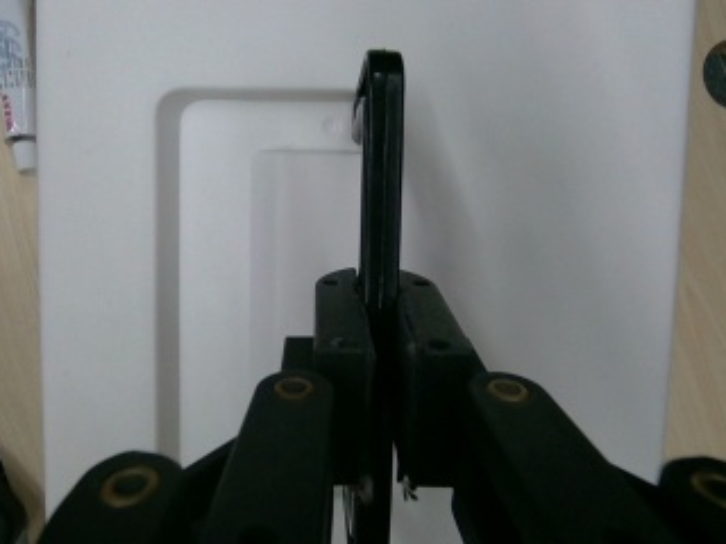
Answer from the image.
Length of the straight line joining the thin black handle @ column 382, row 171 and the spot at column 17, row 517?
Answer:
approximately 30.3 centimeters
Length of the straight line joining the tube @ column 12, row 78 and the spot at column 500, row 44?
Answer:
approximately 27.1 centimeters
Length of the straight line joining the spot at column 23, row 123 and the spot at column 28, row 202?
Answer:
approximately 4.7 centimeters
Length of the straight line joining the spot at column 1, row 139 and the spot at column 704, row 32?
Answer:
approximately 45.2 centimeters
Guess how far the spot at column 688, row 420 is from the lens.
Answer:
approximately 33.0 centimeters
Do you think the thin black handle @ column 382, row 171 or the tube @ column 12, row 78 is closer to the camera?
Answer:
the thin black handle
